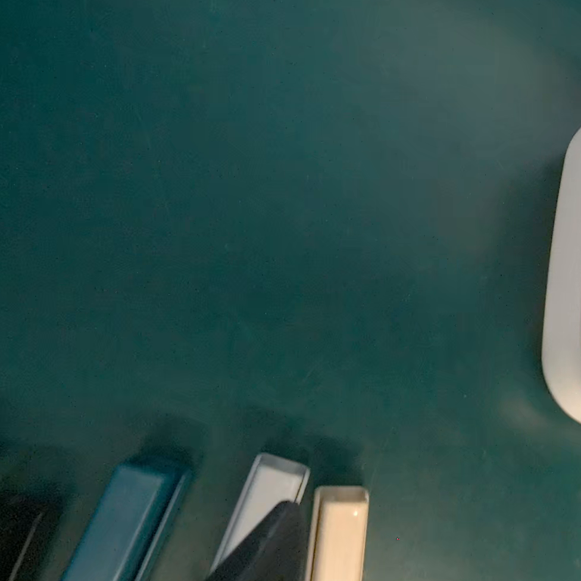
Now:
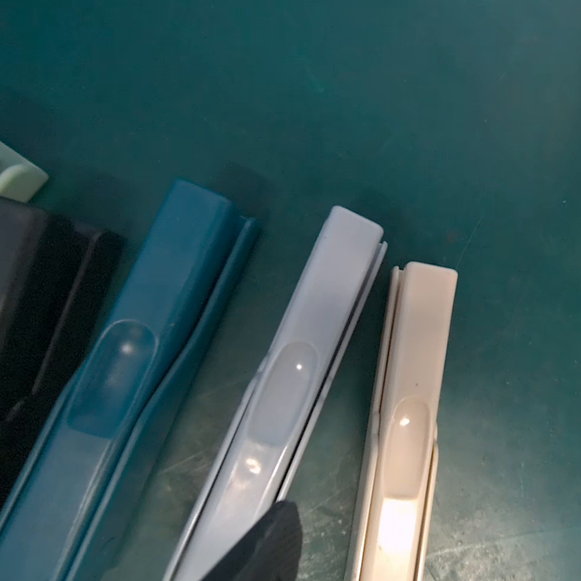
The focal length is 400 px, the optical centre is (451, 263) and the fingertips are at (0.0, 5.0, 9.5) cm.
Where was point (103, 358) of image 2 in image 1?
out of view
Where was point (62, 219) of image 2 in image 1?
[7, 511]
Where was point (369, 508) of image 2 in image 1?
out of view
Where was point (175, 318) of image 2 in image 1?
out of view
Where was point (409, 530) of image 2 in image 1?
out of view
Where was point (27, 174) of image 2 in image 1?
out of view
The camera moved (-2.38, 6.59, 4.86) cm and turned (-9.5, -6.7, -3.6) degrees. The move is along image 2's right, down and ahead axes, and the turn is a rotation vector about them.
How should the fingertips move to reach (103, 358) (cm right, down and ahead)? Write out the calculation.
Same point in image 1: out of view, so can't triangulate
Depth ~ 12.7 cm
Right of the camera ~ -11.1 cm
Down from the camera ~ 2.8 cm
From the fingertips = (right, down, depth) - fingertips = (-11.1, 2.8, 12.7) - (0.0, 5.0, 9.5) = (-11.1, -2.2, 3.2) cm
Is that point where the fingertips would close? no
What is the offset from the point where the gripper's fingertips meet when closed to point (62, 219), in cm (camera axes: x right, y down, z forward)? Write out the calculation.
Same point in image 1: (7, 511)
Lens distortion: small, but non-square pixels can throw off triangulation
Depth ~ 13.0 cm
Right of the camera = (x - centre x) * depth / focal length = (62 - 451) * 13.0 / 400 = -12.6 cm
Down from the camera = (y - centre y) * depth / focal length = (219 - 263) * 13.0 / 400 = -1.4 cm
From the fingertips = (right, down, depth) - fingertips = (-12.6, -1.4, 13.0) - (0.0, 5.0, 9.5) = (-12.6, -6.4, 3.5) cm
Is that point where the fingertips would close? no
